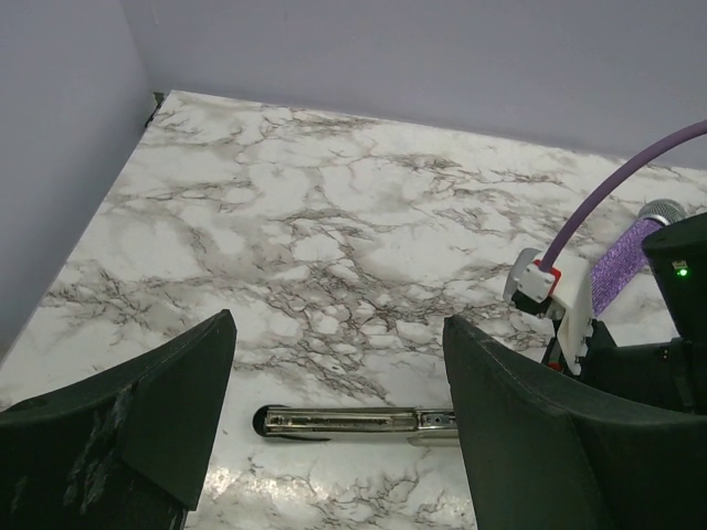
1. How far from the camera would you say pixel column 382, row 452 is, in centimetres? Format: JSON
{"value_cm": 38.5}
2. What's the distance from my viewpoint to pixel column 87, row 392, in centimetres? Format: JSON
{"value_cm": 8.1}
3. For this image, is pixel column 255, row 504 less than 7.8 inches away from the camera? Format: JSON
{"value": false}
